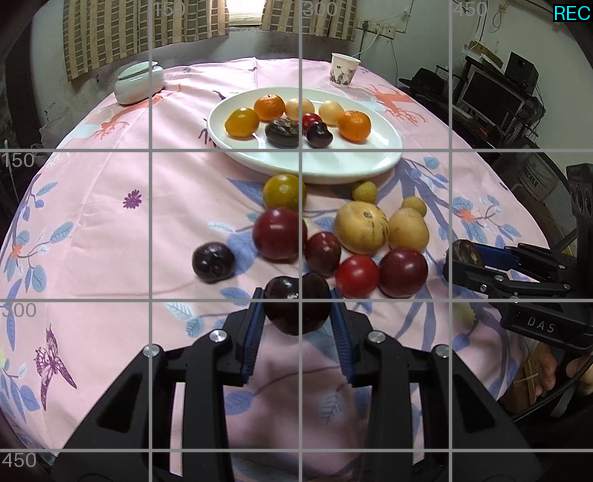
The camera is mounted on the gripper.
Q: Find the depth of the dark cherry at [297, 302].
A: Roughly 4.1 in.
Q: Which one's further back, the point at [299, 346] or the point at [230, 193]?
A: The point at [230, 193].
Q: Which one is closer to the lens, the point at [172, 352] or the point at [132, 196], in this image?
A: The point at [172, 352].
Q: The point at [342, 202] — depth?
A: Roughly 8.7 in.
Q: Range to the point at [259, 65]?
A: Roughly 20.7 in.
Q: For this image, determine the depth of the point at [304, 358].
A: Roughly 5.2 in.
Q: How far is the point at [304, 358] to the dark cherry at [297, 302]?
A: Roughly 2.2 in.
